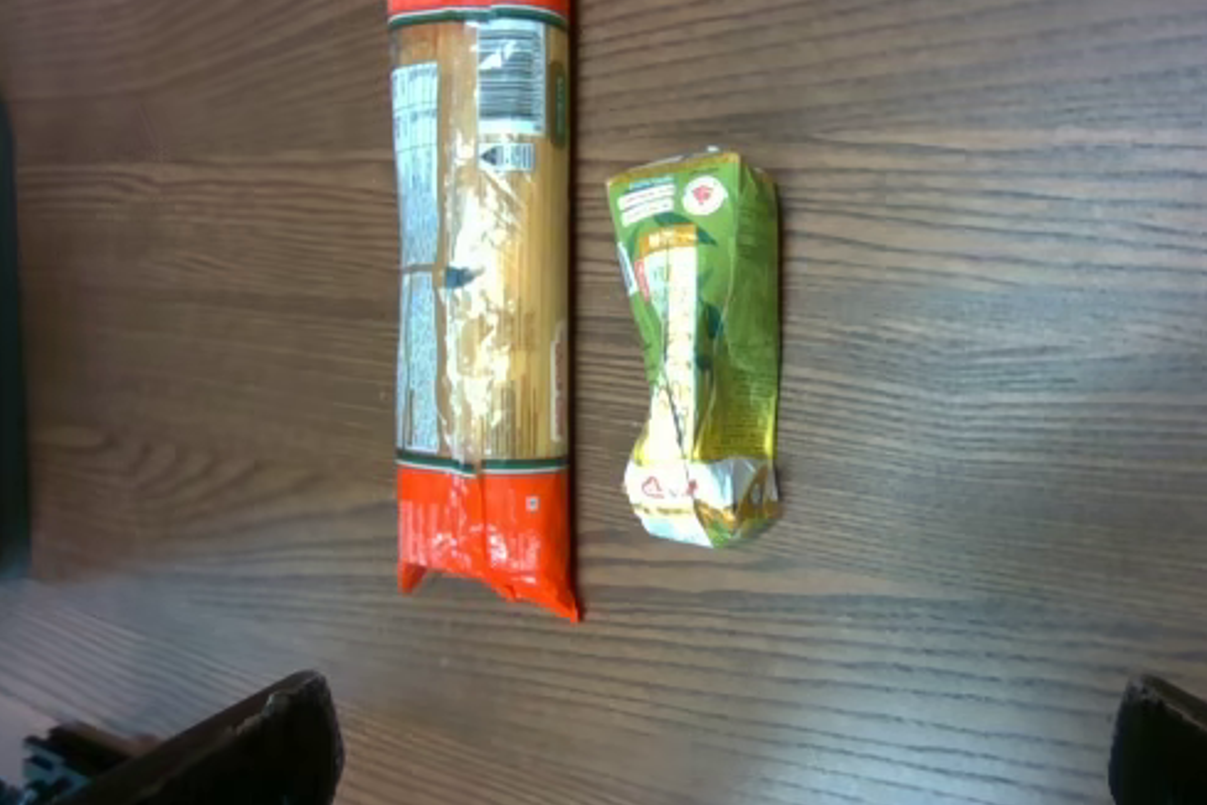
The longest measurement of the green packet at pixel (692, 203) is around 5.4 inches.
